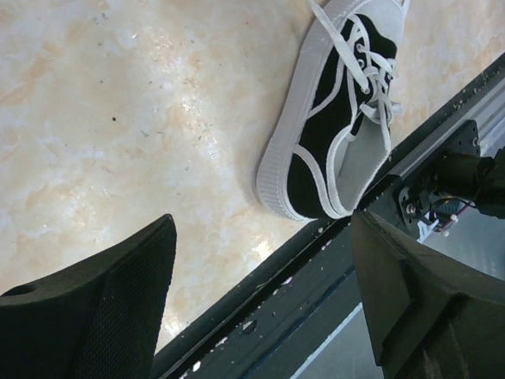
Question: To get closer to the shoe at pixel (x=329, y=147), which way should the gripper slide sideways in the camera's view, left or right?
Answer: Right

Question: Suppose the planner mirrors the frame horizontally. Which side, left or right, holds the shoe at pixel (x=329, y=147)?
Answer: Left

